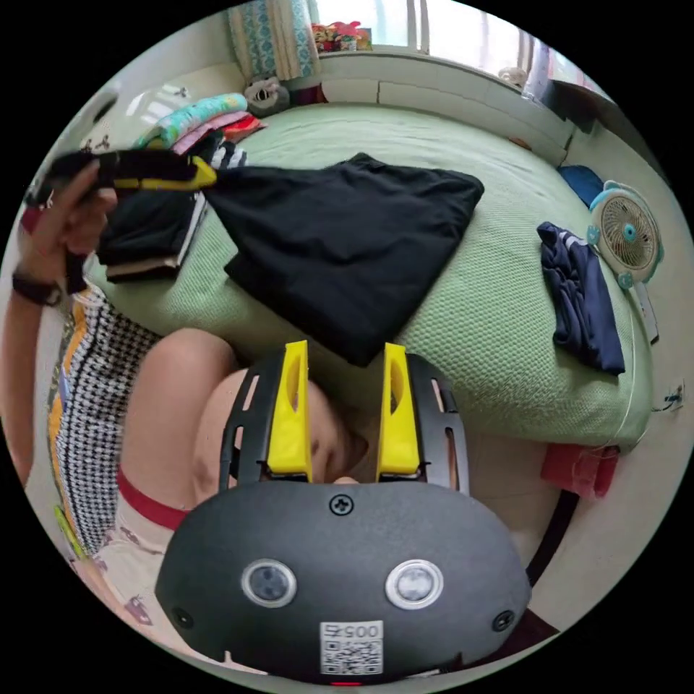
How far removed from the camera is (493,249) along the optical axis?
0.252 meters

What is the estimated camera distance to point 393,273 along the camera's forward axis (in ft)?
0.770

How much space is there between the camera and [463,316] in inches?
8.89

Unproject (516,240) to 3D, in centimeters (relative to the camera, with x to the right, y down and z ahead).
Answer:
(29.9, -19.8, 25.5)

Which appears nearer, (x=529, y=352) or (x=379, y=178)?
(x=529, y=352)

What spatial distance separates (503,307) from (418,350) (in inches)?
5.58

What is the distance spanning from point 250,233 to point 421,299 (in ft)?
0.875

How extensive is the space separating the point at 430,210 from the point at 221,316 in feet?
1.213

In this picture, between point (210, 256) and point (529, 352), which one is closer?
point (529, 352)

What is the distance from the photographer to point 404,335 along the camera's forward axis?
0.755 ft

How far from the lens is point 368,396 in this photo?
27.1 cm

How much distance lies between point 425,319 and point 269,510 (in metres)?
0.235

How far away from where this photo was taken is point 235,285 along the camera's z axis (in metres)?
0.273

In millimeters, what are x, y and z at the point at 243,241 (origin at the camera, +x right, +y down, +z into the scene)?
(-159, -165, 254)

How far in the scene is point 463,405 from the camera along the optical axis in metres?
0.227

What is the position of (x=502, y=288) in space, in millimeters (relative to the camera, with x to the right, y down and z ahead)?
(218, -89, 232)

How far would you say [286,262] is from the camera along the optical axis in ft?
0.821

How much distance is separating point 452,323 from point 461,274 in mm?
80

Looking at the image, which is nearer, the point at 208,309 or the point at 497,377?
the point at 497,377

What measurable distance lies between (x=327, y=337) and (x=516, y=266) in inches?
12.48

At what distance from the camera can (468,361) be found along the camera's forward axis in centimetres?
21.7

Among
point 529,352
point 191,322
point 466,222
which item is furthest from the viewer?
point 191,322

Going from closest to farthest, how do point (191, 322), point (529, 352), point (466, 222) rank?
point (529, 352) → point (466, 222) → point (191, 322)
